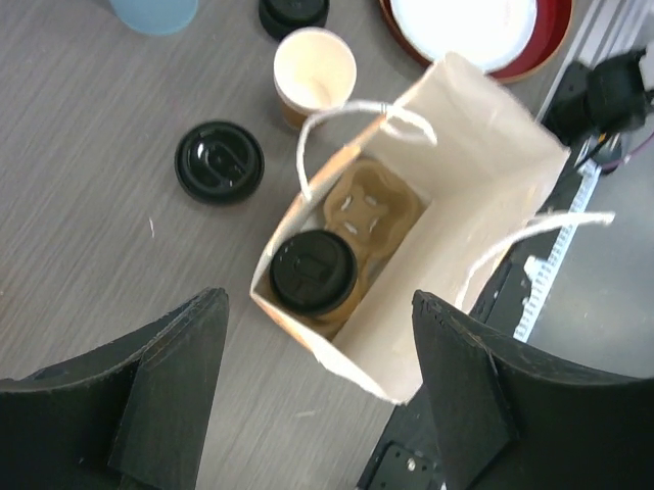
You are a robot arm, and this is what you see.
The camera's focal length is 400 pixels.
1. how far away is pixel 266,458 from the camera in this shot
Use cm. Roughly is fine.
~48 cm
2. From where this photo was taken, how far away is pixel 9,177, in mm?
~457 mm
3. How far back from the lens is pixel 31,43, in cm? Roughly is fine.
~47 cm
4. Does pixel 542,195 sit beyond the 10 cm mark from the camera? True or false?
True
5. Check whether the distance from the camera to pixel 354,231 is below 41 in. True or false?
True
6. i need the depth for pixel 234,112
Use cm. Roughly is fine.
~51 cm
